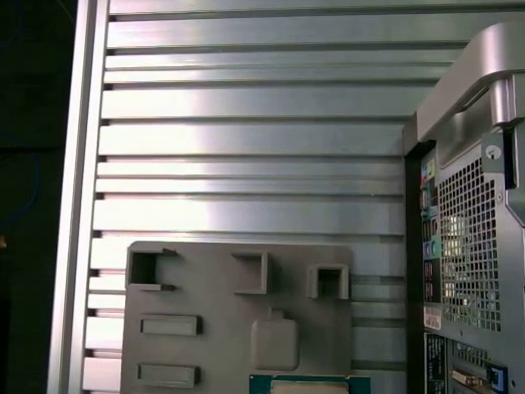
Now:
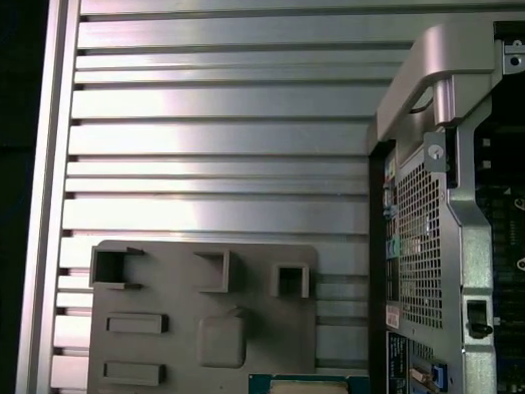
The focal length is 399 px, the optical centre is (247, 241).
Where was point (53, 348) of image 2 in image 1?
[85, 350]
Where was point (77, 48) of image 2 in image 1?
[106, 48]
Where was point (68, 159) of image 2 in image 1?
[98, 160]
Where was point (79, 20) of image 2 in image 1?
[108, 20]
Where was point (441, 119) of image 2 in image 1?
[499, 119]
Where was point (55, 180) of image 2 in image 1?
[85, 181]
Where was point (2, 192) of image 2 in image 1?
[11, 193]
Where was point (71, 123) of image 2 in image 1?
[101, 123]
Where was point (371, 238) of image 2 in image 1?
[407, 239]
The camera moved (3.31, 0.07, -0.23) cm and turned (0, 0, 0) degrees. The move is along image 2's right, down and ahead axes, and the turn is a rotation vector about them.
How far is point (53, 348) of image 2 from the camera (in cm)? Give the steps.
Same point in image 1: (85, 350)
Lens distortion: small
Corrected for the turn = (85, 350) rotated by (0, 0, 0) degrees = (85, 350)
Parallax in x = 85 - 53 = 32 px
Pixels from centre = 85 - 247 = -162 px
Depth = (focal length · move right - pixels from centre · move ahead) / parallax = (399 · 3.31 - (-162) · (-0.23)) / 32 = (1320.69 - 37.26) / 32 = 1283.43 / 32 = 40.1 cm
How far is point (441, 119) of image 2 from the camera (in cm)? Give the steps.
Same point in image 1: (499, 119)
Lens distortion: small
Corrected for the turn = (499, 119) rotated by (0, 0, 0) degrees = (499, 119)
Parallax in x = 499 - 441 = 58 px
Pixels from centre = 499 - 247 = 252 px
Depth = (focal length · move right - pixels from centre · move ahead) / parallax = (399 · 3.31 - 252 · (-0.23)) / 58 = (1320.69 - (-57.96)) / 58 = 1378.65 / 58 = 23.8 cm
